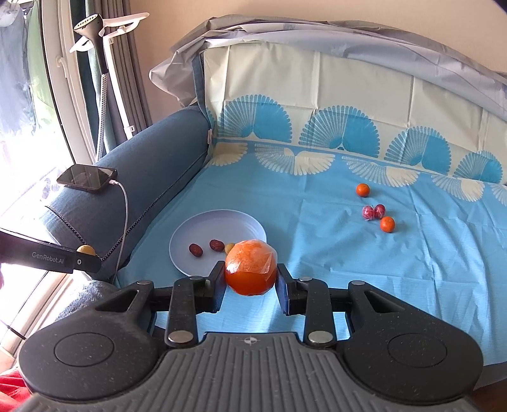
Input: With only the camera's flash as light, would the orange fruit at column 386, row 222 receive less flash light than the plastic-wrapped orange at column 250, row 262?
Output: Yes.
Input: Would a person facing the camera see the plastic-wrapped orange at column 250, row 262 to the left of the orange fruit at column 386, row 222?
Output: No.
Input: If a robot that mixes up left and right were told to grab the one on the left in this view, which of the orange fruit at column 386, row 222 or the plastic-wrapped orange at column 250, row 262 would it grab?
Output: The orange fruit.
